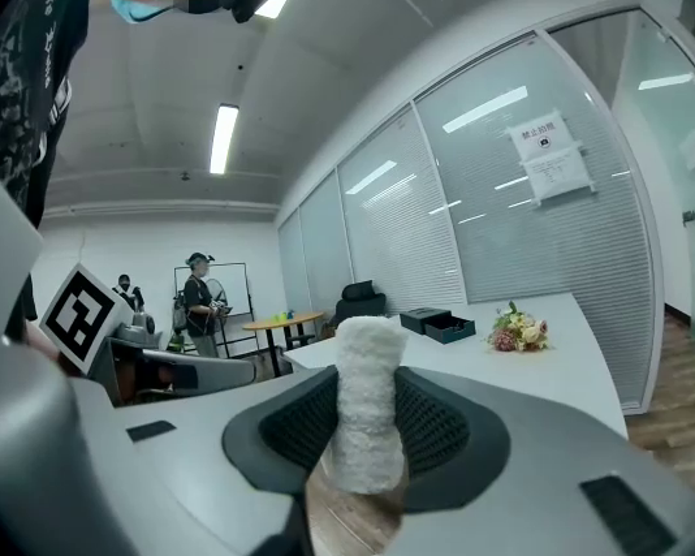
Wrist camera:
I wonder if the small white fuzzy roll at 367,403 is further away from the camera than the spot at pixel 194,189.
no
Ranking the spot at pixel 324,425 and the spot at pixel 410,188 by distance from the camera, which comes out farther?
the spot at pixel 410,188
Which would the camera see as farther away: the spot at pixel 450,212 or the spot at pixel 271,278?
the spot at pixel 271,278
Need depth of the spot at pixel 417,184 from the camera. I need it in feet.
4.4 feet
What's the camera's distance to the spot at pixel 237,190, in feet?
12.1 feet
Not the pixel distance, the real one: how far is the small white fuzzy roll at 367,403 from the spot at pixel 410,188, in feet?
5.2 feet
